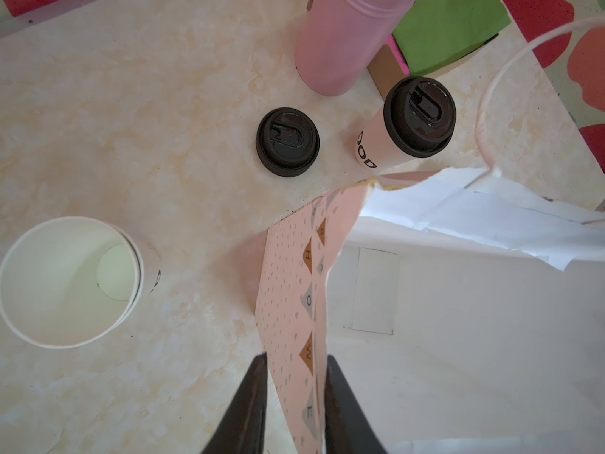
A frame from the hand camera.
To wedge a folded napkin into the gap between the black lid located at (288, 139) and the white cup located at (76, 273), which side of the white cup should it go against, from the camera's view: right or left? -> right
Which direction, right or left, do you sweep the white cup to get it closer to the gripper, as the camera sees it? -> right
